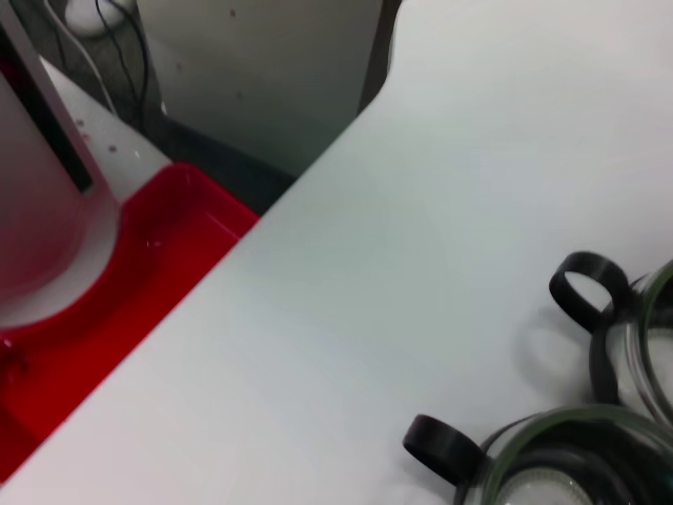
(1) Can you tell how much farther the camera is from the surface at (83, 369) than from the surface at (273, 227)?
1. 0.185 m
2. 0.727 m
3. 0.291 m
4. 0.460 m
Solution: 4. 0.460 m
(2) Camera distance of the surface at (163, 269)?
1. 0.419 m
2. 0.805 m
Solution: 2. 0.805 m
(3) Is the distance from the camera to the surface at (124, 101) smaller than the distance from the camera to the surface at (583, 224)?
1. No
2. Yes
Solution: 1. No
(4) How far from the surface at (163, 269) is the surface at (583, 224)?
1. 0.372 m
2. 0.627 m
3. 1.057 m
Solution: 2. 0.627 m
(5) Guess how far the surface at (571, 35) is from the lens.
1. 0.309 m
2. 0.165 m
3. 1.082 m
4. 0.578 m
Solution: 1. 0.309 m
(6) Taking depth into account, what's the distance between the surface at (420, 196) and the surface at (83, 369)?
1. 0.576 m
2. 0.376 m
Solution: 1. 0.576 m
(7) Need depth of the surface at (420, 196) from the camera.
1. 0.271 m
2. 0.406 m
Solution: 1. 0.271 m
